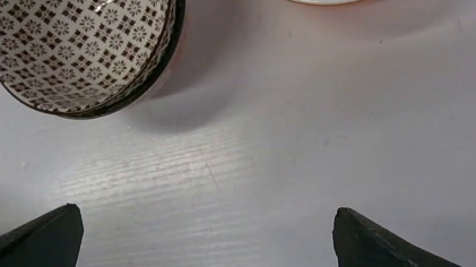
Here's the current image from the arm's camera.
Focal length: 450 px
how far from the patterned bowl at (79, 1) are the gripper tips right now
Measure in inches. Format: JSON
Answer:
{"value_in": 7.7}
